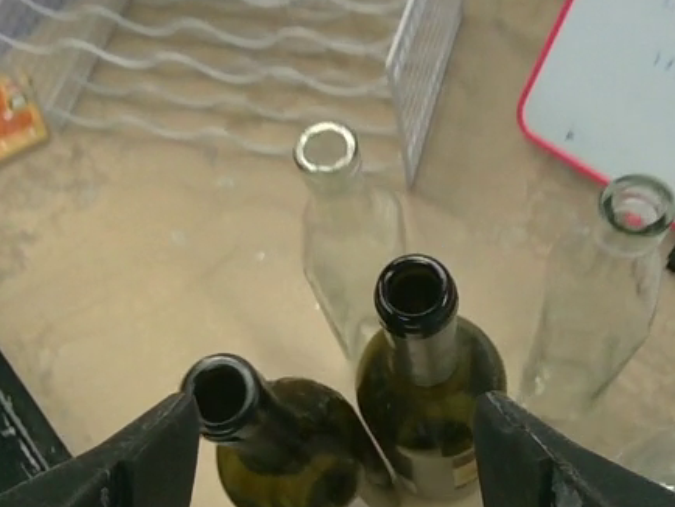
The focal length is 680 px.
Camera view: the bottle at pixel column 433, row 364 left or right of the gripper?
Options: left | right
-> right
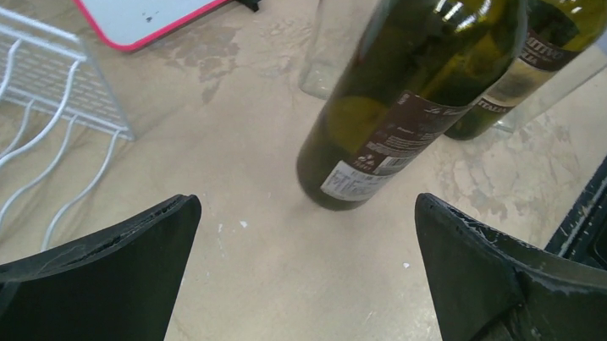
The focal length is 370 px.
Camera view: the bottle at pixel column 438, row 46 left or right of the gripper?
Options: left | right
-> right
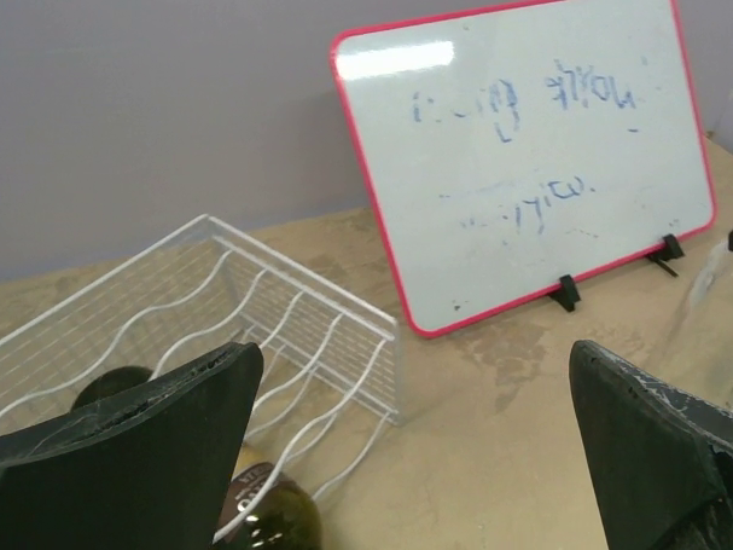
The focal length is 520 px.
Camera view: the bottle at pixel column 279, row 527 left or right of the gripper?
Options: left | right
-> left
